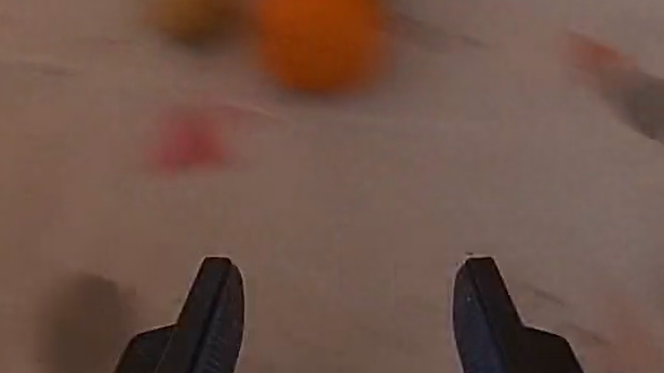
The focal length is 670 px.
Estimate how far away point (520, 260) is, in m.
0.173
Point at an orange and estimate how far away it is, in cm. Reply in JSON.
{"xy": [316, 14], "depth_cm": 19.1}
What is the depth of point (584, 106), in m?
0.205
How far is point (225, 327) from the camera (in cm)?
10.2
